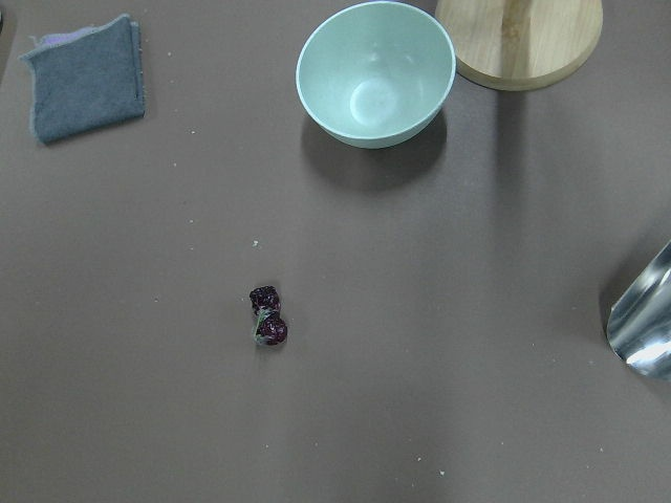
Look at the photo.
camera range to the spot at pixel x=297, y=204 (inches): 17.6
camera range to the spot at pixel x=151, y=249 (inches): 18.2
camera range to the spot at pixel x=520, y=307 (inches): 15.4
camera range to the spot at pixel x=546, y=71 (inches): 16.8
